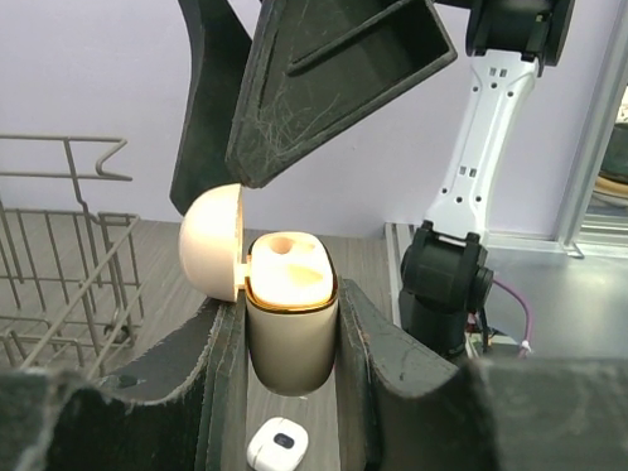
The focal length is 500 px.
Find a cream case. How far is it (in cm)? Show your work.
Location: (286, 277)
Opposite edges: (206, 192), (331, 368)
Apparent size = sqrt((331 - 206)^2 + (368 - 192)^2) = 216 px
Actual size: about 5.3 cm
Distance = focal length * actual size / apparent size = 500 * 5.3 / 216 = 12.3 cm
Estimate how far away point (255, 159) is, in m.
0.142
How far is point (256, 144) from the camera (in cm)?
14.2
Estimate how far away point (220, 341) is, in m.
0.094
